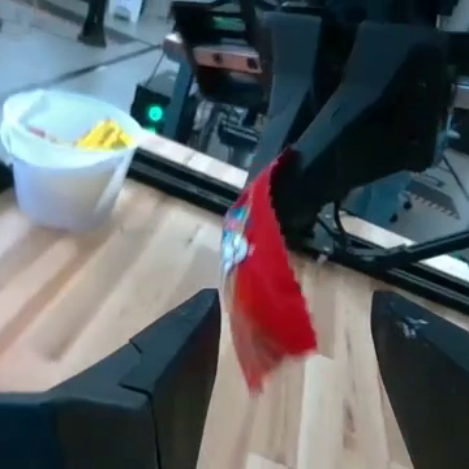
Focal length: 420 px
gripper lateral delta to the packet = left 10 mm
